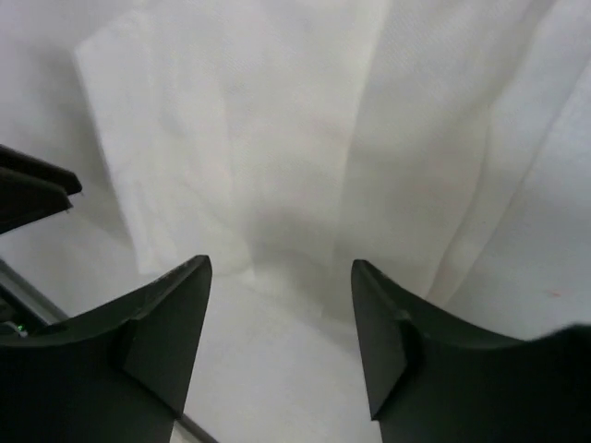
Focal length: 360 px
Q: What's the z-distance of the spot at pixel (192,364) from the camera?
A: 12.5 cm.
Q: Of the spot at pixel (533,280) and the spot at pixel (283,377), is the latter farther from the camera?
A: Yes.
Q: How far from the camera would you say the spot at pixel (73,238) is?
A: 37.8 cm.
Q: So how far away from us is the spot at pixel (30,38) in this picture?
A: 30.8 cm.
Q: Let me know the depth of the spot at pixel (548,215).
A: 16.5 cm.
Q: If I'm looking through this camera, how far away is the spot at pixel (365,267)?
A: 13.0 cm.
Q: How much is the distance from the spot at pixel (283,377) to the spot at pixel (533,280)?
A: 19.3 cm.
